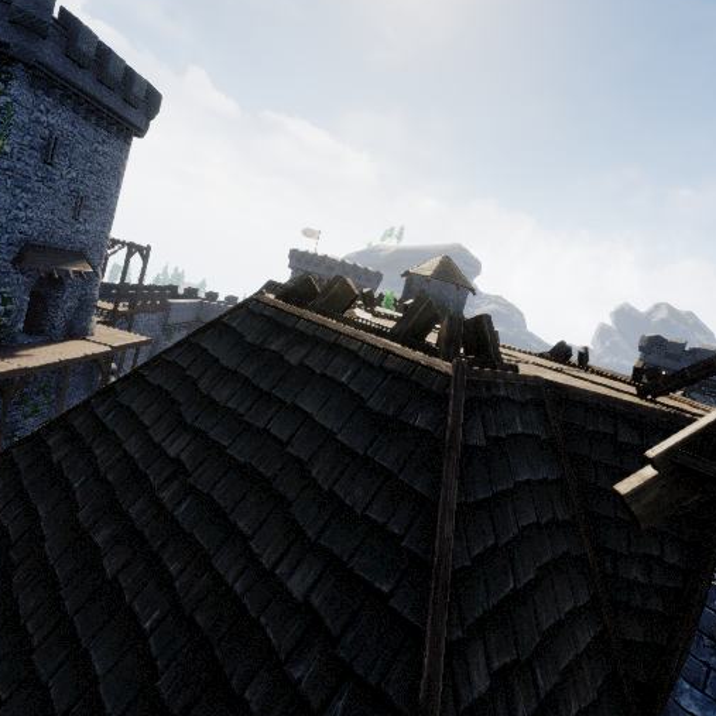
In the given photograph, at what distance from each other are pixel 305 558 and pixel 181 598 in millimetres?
948

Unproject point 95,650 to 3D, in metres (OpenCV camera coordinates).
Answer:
(-1.76, 1.96, 3.35)

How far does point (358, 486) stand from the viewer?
3.13 meters

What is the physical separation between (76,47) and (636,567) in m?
29.9

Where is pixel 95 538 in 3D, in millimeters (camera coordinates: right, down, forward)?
(-2167, 1486, 4056)

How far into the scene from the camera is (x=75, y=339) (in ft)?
99.9

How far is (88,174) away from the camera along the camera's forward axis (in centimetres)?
2728

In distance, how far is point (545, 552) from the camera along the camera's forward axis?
11.1 ft

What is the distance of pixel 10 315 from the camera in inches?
992

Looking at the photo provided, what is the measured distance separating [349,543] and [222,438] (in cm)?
167

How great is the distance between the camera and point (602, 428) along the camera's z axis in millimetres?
4266

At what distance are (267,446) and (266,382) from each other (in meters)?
0.71

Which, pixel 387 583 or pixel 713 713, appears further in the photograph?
pixel 713 713

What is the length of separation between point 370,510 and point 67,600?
101 inches

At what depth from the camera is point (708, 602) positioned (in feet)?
10.3

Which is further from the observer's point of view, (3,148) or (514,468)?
(3,148)

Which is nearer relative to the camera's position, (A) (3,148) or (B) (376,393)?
(B) (376,393)

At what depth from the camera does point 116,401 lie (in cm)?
537

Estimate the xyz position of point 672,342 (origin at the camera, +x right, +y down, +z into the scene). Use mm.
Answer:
(31808, -1590, 43567)

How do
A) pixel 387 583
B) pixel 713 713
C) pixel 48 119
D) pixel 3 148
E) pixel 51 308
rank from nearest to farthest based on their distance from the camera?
pixel 387 583 < pixel 713 713 < pixel 3 148 < pixel 48 119 < pixel 51 308

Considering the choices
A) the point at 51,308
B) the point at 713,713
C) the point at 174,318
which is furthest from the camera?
the point at 174,318

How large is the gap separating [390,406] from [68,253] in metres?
30.6

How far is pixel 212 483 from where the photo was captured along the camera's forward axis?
3807mm
